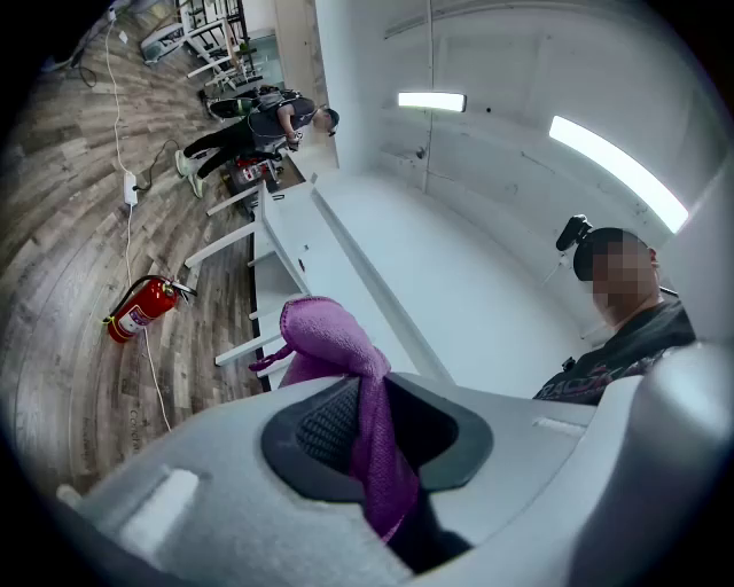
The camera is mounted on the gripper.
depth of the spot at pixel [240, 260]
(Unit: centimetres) Along the camera's viewing axis, the spot at pixel [240, 260] is 195.9 cm out.
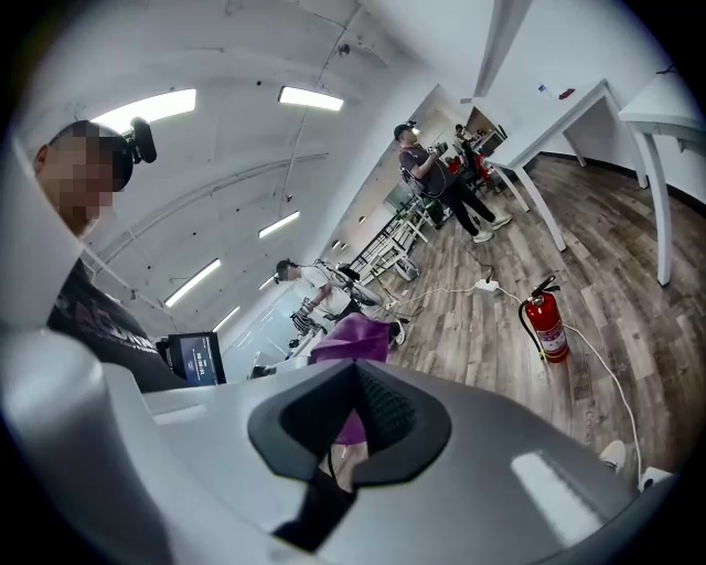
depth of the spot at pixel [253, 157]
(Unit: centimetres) Along the camera's viewing axis, the spot at pixel [253, 157] is 218.8 cm out.
